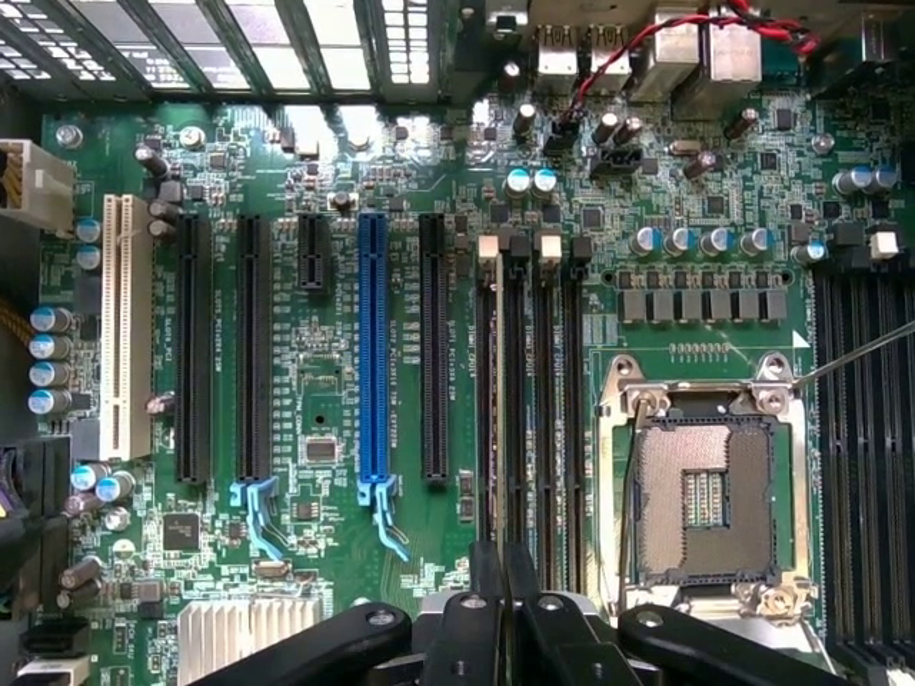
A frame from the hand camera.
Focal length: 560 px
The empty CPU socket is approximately 0.049 m in width.
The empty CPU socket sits 0.200 m from the camera.
